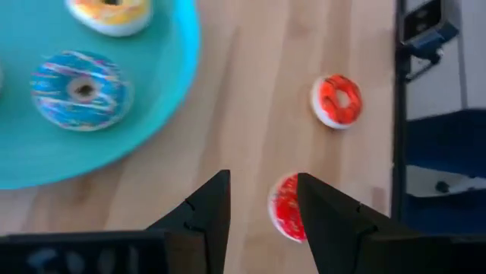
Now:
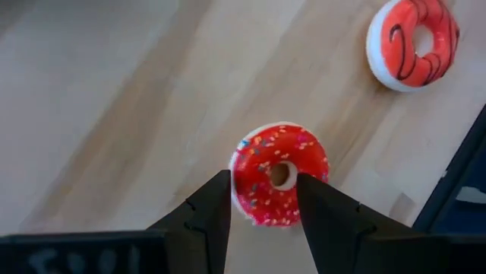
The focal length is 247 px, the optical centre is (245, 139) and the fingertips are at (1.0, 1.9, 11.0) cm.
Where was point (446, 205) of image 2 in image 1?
[403, 183]
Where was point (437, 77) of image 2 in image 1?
[358, 114]
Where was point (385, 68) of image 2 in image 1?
[330, 120]
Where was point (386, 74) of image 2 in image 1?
[332, 123]
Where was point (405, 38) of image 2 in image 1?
[332, 101]
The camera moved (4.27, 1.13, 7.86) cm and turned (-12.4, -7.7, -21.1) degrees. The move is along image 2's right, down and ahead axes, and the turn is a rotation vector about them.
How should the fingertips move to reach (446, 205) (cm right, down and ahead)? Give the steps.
In image 1: (403, 183)
Lens distortion: small, but the point shifts too little to triangulate reliably
Estimated depth ≈ 18.8 cm
Right of the camera ≈ 15.6 cm
Down from the camera ≈ 5.0 cm
Offset = (right, down, depth) - fingertips = (15.6, 5.0, 18.8) - (1.0, 1.9, 11.0) = (14.6, 3.1, 7.8) cm
Between the fingers? no
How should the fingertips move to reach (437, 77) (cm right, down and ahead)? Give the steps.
In image 1: (358, 114)
Lens distortion: small
Corrected for the turn = (358, 114) rotated by (12.4, 7.7, 21.1) degrees = (416, 110)
Parallax in y = 110 - 77 = 33 px
Pixels from centre = 110 - 139 = -29 px
Depth = (focal length * move down - pixels from centre * move ahead) / parallax = (247 * 1.13 - (-29) * 7.86) / 33 = (279.11 - (-227.94)) / 33 = 507.05 / 33 = 15.4 cm
Right of the camera ≈ 12.2 cm
Down from the camera ≈ -4.0 cm
Offset = (right, down, depth) - fingertips = (12.2, -4.0, 15.4) - (1.0, 1.9, 11.0) = (11.2, -5.9, 4.4) cm
Between the fingers? no
